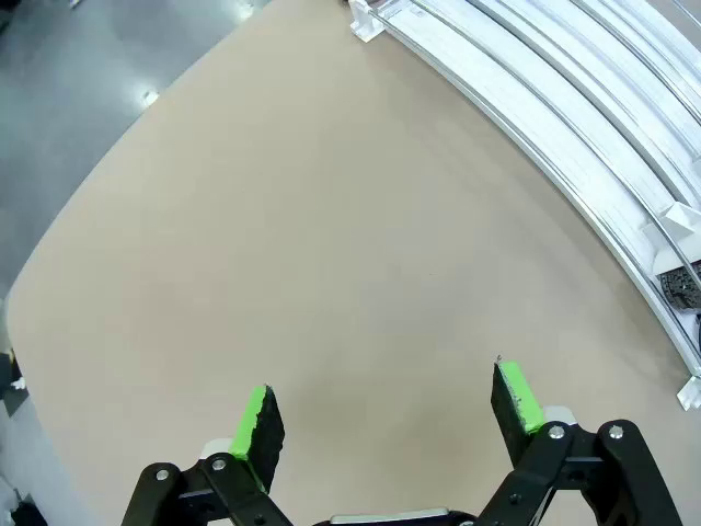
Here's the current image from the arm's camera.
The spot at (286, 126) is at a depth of 27.2 cm.
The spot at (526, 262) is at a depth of 22.9 cm.
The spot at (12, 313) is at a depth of 32.6 cm.
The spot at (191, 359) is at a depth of 26.8 cm.
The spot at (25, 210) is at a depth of 154.7 cm.
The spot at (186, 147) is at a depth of 28.9 cm.
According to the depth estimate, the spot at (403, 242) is 24.6 cm from the camera.
